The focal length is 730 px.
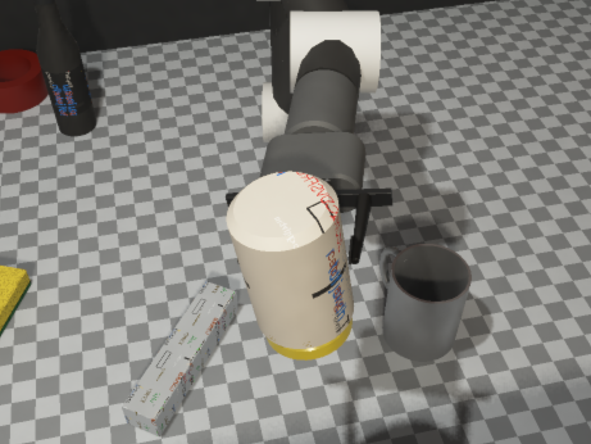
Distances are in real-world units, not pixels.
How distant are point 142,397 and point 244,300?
0.631 ft

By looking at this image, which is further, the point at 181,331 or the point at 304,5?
the point at 181,331

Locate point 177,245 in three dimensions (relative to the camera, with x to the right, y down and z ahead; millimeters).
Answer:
(-158, 32, 977)

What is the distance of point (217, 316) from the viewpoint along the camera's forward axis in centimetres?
84.9

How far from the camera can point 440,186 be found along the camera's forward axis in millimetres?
1060

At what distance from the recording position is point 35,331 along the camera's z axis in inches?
34.50

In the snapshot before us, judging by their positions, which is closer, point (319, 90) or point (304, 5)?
point (319, 90)

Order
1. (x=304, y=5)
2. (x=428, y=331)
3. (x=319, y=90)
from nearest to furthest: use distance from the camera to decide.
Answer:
(x=319, y=90) → (x=304, y=5) → (x=428, y=331)

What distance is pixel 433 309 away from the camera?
2.557 ft

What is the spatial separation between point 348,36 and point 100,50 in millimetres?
766

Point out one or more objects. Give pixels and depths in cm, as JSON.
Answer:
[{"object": "box", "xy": [180, 359], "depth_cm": 80.6}, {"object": "jar", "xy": [294, 262], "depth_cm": 45.4}]

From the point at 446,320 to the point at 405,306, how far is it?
48 millimetres

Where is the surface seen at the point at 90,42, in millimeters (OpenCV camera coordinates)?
(-362, -315, 1296)

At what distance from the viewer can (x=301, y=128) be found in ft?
1.931

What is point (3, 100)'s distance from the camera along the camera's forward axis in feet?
3.815

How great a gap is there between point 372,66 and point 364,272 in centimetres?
34.1

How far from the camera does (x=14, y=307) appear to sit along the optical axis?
0.895m

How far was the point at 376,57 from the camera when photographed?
67.0 centimetres
